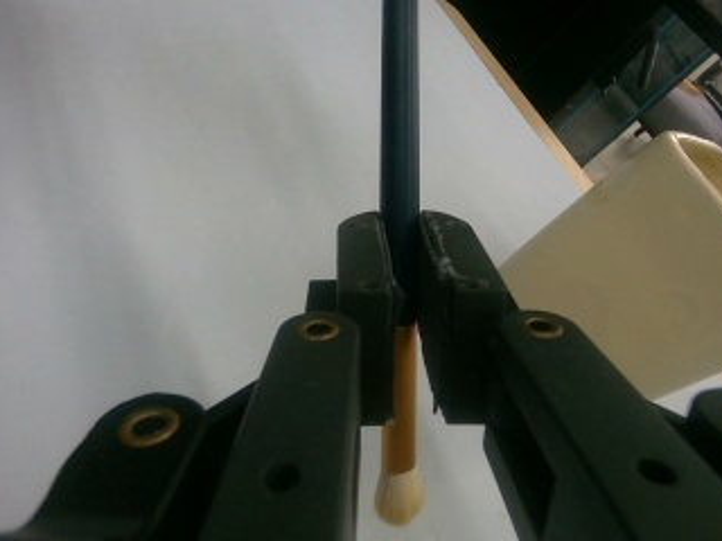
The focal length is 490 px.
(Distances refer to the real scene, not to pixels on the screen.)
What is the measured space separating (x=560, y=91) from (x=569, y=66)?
91mm

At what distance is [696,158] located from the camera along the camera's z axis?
0.211 meters

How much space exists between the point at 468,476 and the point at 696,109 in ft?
11.054

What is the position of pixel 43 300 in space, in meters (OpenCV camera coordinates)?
(-0.093, 0.009, 0.144)

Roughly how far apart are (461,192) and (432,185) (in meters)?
0.024

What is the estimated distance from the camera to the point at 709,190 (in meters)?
0.161

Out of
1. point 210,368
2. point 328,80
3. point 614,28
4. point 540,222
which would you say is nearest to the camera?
point 210,368

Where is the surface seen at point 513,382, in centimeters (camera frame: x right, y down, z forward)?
(2.1, 1.6, 6.8)

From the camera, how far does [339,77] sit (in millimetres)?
311

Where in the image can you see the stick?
(402, 113)

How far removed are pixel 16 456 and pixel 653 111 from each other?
11.308ft

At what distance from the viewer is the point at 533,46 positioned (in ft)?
4.045

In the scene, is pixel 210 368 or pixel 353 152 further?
pixel 353 152

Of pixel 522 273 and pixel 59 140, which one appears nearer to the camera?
pixel 59 140

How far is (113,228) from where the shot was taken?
0.556 feet

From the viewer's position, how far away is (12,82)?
0.603ft

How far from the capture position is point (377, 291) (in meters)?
0.080

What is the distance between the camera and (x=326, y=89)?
0.965 feet
